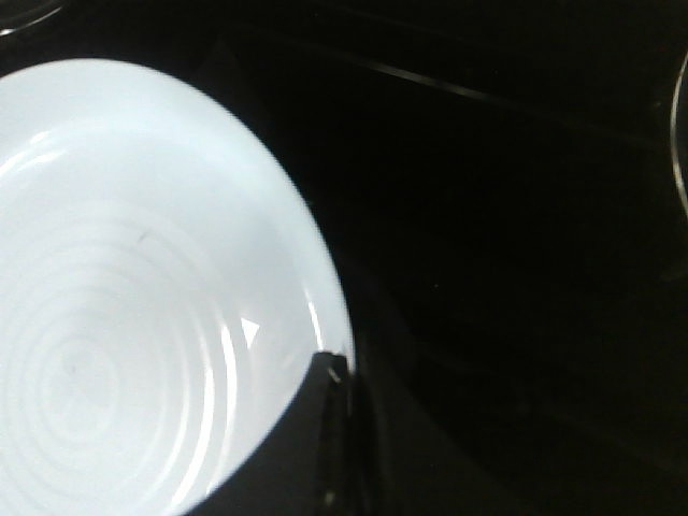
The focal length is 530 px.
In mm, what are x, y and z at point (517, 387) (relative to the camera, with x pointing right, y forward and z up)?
(57, 172, -46)

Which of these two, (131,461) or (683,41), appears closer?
(131,461)

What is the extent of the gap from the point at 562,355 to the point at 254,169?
0.115 meters

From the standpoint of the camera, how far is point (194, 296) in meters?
0.144

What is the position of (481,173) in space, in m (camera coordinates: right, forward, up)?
(0.051, 0.194, 0.026)

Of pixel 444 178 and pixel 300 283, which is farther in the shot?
pixel 444 178

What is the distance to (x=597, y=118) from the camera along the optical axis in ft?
0.625

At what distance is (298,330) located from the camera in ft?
0.430

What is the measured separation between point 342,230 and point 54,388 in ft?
0.346

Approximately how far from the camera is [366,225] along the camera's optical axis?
19.8cm

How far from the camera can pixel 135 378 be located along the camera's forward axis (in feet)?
0.473

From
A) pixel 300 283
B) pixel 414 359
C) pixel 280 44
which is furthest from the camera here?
pixel 280 44

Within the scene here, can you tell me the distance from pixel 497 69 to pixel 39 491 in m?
0.204

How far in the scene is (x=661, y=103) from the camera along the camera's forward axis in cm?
18.7

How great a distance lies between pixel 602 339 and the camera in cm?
17.1

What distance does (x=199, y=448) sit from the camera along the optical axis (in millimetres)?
140

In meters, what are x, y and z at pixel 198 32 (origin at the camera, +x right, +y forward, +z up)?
(-0.065, 0.243, 0.097)

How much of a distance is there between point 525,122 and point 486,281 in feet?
0.202

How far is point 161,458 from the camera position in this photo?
0.141 metres

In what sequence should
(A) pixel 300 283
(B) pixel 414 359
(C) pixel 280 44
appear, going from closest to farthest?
(A) pixel 300 283 → (B) pixel 414 359 → (C) pixel 280 44

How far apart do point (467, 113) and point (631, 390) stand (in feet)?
0.361

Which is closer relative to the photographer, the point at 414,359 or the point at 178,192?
the point at 178,192

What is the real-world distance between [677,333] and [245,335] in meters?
0.133
